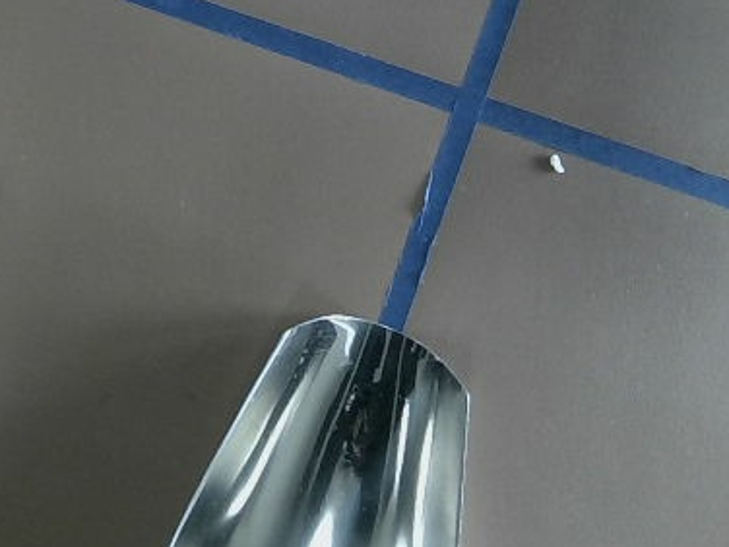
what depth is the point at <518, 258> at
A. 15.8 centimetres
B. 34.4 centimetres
B
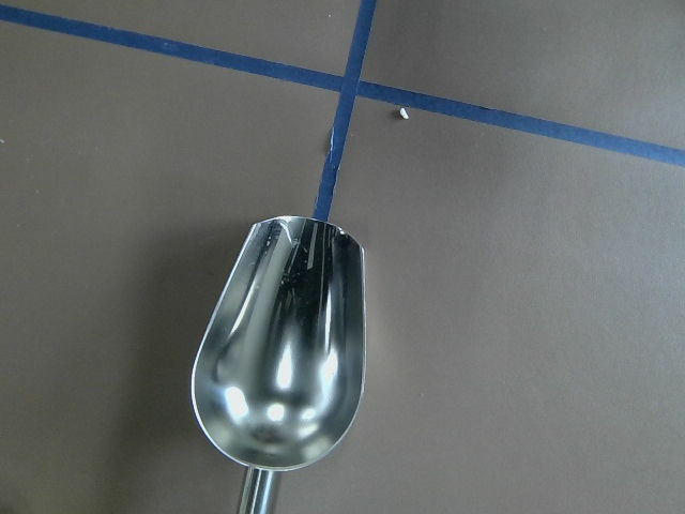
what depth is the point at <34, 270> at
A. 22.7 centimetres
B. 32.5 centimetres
B
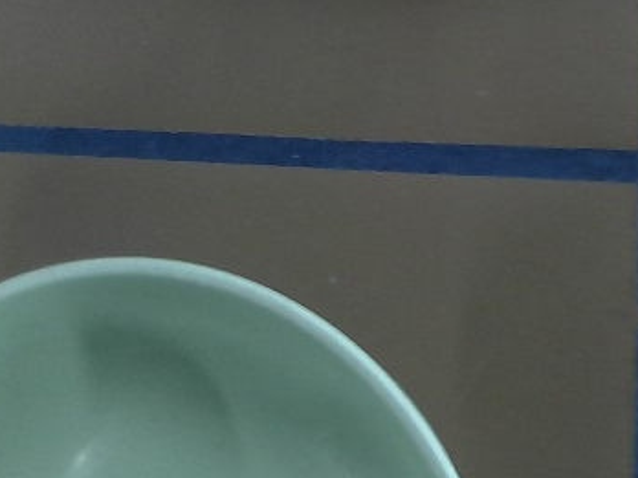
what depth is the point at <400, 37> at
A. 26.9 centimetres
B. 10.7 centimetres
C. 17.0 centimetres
A
